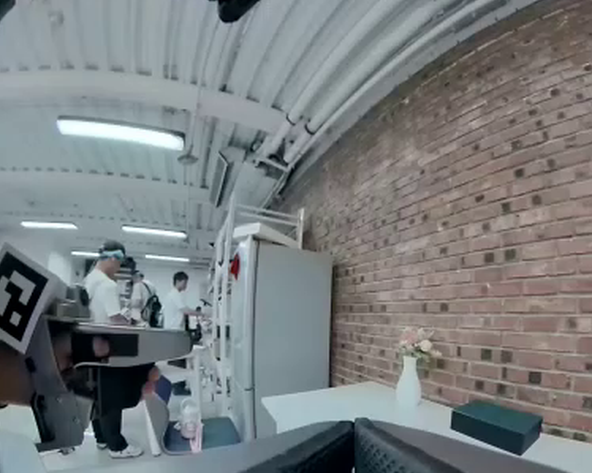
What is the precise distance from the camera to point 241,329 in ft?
4.395

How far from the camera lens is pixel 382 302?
1178 mm

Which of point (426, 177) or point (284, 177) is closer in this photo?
point (426, 177)

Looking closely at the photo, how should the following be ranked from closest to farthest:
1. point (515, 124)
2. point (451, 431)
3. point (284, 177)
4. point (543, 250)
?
point (451, 431) → point (543, 250) → point (515, 124) → point (284, 177)

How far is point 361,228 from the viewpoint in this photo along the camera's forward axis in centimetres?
149.7

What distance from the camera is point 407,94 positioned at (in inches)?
54.43

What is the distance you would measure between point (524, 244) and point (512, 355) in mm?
394

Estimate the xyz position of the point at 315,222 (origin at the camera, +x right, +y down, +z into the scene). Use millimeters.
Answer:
(170, -128, 2144)

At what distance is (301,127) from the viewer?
6.907ft

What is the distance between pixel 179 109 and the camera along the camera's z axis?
244.7cm

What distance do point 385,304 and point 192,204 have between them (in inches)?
160.04

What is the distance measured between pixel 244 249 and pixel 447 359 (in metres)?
1.244

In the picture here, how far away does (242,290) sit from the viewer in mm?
1397

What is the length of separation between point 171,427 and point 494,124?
2.233 metres

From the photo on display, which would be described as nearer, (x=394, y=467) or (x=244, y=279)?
(x=394, y=467)

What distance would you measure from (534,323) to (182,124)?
3.297m

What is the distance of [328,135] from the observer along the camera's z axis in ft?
7.468

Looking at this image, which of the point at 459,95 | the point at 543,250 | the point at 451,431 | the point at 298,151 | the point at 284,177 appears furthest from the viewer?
the point at 284,177

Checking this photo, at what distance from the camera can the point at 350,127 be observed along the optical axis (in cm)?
196.1

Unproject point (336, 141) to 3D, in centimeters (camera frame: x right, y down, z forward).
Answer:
(33.0, -85.0, 212.8)

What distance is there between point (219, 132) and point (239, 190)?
762mm

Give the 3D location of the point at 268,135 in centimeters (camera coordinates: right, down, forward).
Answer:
(-32.6, -112.8, 274.5)

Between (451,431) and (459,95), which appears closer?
(451,431)
